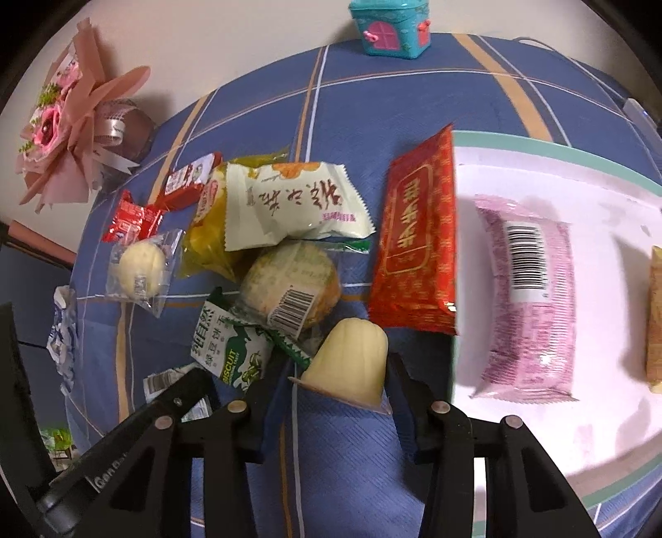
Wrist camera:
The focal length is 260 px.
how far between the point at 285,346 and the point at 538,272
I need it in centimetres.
approx. 12.6 centimetres
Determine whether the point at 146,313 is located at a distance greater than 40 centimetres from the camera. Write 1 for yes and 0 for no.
0
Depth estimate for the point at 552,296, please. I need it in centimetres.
approx. 8.4 centimetres
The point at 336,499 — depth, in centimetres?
approx. 12.2 centimetres
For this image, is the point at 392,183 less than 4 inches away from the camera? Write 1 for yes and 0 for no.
0
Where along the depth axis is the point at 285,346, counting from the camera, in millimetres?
approx. 121 millimetres
